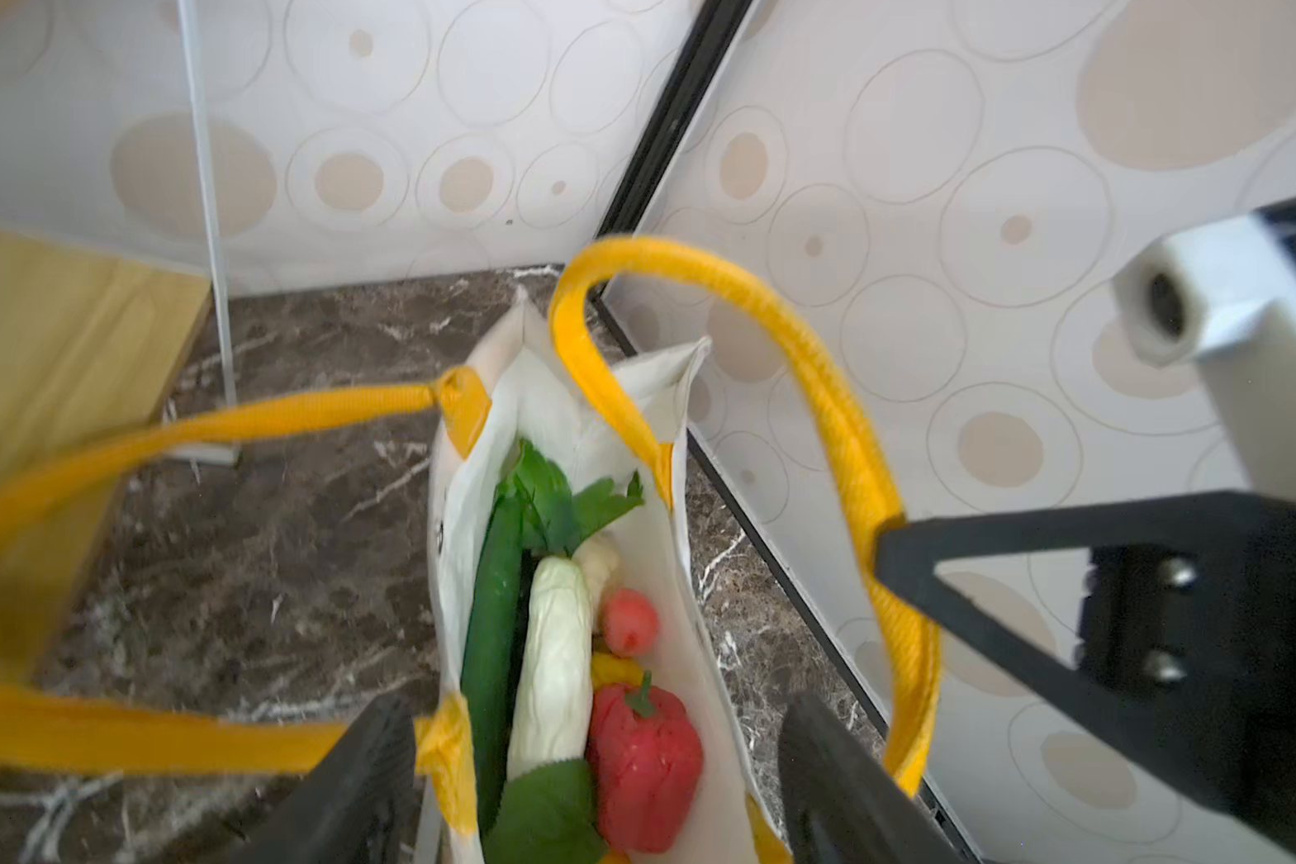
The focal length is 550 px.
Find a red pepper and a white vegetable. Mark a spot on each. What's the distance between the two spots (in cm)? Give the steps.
Red pepper: pixel (643, 765), depth ≈ 29.0 cm
White vegetable: pixel (552, 662), depth ≈ 31.4 cm
Difference in the image plane ≈ 6.4 cm
Depth difference = 31.4 - 29.0 = 2.4 cm
Total distance = √(difference in the image plane² + depth difference²) = √(6.4² + 2.4²) = 6.8 cm
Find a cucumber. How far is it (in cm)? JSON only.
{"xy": [492, 619], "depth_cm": 34.2}
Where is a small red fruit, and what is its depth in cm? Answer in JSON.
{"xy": [630, 619], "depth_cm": 36.7}
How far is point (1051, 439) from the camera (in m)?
0.41
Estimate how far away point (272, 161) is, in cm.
44.1
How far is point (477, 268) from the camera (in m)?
0.63
